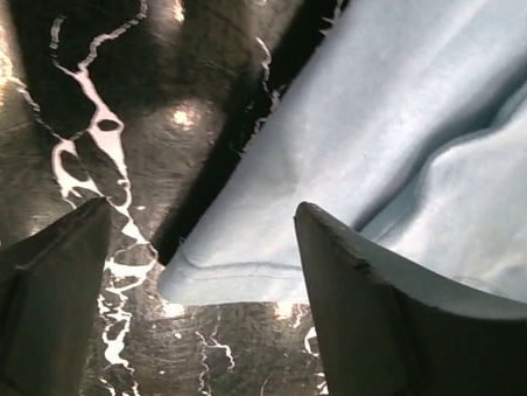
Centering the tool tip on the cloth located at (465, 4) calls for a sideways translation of 3.1 inches to the right.
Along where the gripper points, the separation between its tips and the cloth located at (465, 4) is 1.7 inches.
